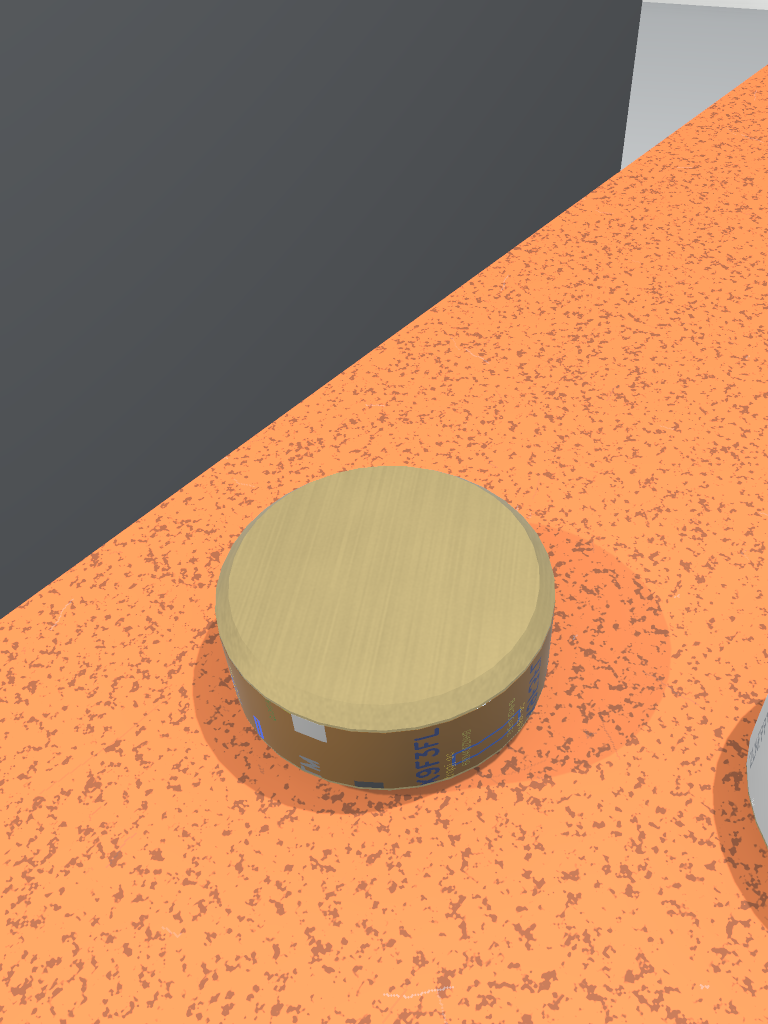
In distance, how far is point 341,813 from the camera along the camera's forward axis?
9.17 inches

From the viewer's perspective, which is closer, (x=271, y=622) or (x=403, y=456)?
(x=271, y=622)

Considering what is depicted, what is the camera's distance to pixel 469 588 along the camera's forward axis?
23.4 cm

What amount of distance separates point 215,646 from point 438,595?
0.238ft

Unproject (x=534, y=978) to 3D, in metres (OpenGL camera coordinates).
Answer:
(0.032, -0.099, -0.204)

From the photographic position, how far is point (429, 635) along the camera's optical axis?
0.225 m

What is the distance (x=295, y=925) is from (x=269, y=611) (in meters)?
0.071

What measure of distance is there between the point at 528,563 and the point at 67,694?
129 mm

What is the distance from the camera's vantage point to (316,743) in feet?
0.730

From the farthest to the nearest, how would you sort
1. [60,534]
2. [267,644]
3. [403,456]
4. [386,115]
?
1. [386,115]
2. [60,534]
3. [403,456]
4. [267,644]

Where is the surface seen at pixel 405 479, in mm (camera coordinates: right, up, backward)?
(6, 9, -262)

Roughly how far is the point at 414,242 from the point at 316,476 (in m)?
0.527

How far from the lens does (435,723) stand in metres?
0.214

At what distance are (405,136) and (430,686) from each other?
1.983 feet

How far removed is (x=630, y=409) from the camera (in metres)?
0.330

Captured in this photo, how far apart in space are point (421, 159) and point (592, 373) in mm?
469

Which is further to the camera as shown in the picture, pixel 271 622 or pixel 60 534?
pixel 60 534

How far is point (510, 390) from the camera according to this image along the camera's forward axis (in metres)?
0.341

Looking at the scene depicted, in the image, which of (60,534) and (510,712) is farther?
(60,534)

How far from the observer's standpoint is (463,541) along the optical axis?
0.804ft

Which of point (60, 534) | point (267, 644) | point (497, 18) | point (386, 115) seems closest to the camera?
point (267, 644)

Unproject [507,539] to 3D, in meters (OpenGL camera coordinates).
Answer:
(0.031, -0.007, -0.245)

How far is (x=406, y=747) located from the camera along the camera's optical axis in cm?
21.8
